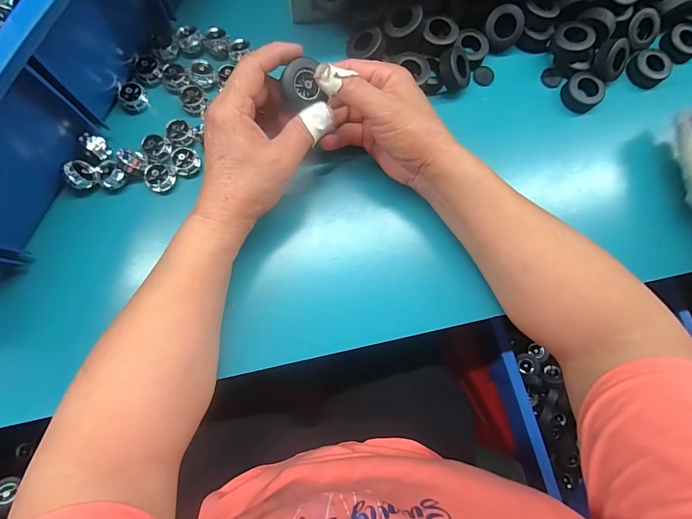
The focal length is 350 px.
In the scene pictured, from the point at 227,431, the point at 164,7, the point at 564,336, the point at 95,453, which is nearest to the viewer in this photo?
the point at 95,453

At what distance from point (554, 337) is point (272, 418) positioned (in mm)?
348

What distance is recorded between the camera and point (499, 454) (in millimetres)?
583

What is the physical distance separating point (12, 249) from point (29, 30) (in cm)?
16.2

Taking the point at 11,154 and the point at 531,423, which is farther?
the point at 531,423

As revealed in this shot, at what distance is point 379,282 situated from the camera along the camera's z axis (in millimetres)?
316

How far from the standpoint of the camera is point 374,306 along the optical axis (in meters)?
0.312

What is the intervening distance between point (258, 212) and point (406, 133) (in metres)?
0.125

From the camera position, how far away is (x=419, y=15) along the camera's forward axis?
32.4cm

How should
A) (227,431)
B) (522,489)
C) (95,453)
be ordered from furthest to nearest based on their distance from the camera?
(227,431) → (522,489) → (95,453)

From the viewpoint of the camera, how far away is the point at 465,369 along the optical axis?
0.580 metres

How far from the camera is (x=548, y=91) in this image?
1.224 ft

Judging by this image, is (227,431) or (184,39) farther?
(227,431)

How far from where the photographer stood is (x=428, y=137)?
0.263m

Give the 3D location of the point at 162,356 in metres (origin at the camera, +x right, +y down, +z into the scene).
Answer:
(-0.123, 0.065, 0.233)

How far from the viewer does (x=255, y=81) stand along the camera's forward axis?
244mm

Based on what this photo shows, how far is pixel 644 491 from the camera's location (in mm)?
191

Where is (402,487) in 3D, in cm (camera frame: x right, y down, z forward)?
(4.5, 18.0, 27.4)

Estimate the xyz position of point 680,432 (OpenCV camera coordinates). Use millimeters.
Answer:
(184, 96, 192)

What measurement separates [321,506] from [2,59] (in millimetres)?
360

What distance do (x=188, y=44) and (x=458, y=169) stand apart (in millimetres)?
282

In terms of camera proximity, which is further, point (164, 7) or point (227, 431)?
point (227, 431)

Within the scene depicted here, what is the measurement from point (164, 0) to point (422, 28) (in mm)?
240
